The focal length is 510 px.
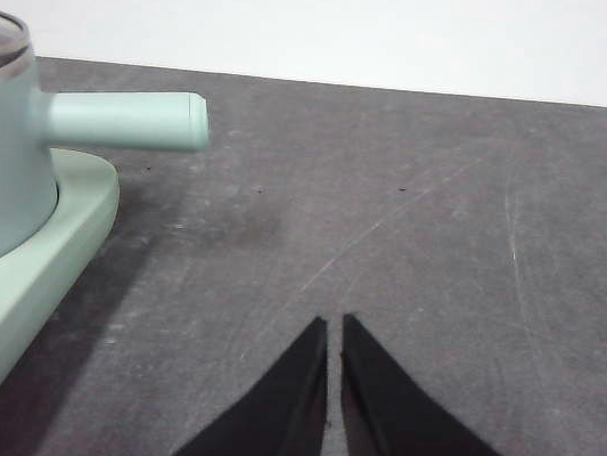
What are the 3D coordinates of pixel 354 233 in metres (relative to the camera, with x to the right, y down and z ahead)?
(0.040, 0.004, 0.395)

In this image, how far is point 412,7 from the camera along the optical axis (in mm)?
649

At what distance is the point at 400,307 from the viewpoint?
1.075 feet

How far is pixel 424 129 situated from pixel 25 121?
1.433ft

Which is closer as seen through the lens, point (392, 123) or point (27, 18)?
point (392, 123)

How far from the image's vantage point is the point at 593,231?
16.42 inches

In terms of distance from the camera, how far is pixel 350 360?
0.324ft

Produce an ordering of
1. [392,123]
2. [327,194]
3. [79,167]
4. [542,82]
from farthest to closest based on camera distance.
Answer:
1. [542,82]
2. [392,123]
3. [327,194]
4. [79,167]

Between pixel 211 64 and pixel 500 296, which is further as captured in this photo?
pixel 211 64

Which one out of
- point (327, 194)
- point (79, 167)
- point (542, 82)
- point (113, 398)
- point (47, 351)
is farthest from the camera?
point (542, 82)

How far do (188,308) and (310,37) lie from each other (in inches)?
18.89

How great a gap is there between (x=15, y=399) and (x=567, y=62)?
707 millimetres

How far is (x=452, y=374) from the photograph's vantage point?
283 millimetres

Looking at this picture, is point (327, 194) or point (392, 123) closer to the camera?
point (327, 194)

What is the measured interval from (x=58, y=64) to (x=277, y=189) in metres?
0.428

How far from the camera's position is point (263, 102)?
0.626m

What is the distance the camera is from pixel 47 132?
0.863ft

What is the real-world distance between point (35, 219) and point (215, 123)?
0.307 meters

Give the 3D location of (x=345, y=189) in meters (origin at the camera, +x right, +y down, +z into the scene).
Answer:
(0.037, -0.034, 0.453)

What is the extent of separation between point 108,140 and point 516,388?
0.252 metres

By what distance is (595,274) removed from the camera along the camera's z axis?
14.51 inches

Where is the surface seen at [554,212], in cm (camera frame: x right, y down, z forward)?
(22.0, -1.3, 44.1)

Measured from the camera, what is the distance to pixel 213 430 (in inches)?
3.06
